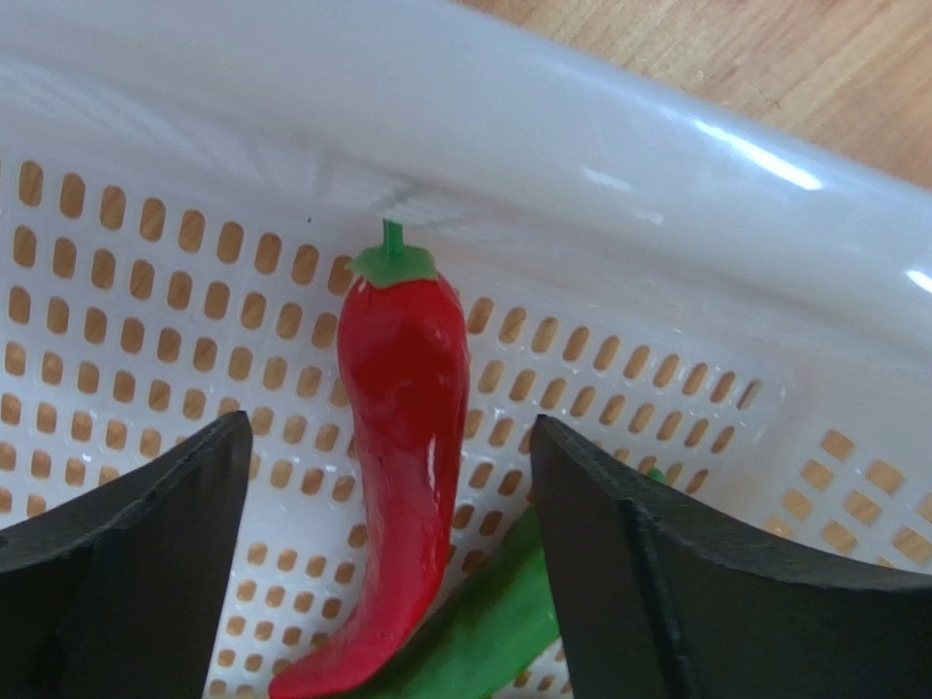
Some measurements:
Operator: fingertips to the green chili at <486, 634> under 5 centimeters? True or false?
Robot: false
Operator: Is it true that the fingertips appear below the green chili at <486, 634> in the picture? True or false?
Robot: false
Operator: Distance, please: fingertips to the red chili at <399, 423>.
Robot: 1.1 centimeters
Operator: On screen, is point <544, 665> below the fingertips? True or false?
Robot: true
